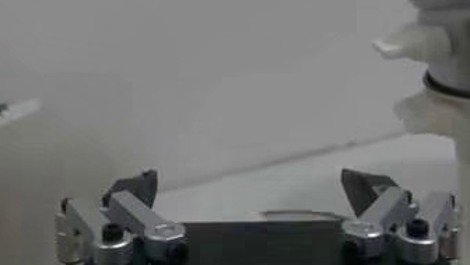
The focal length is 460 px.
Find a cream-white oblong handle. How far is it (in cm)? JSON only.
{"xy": [420, 44], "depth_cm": 33.7}
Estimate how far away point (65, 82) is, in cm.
78.2
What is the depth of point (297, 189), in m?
0.627
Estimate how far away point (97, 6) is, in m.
0.757
